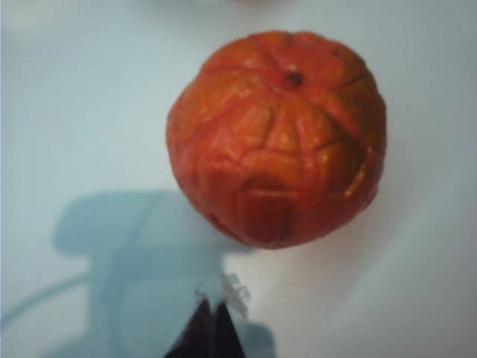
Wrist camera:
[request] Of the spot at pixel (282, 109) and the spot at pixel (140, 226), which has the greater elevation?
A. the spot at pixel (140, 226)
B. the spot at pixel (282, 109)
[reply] B.
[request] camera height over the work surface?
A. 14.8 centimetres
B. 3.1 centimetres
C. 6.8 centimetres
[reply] A.
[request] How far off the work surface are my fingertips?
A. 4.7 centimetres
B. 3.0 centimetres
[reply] A.
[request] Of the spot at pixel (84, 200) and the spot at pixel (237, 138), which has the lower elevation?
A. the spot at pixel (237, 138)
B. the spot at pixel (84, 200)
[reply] B.
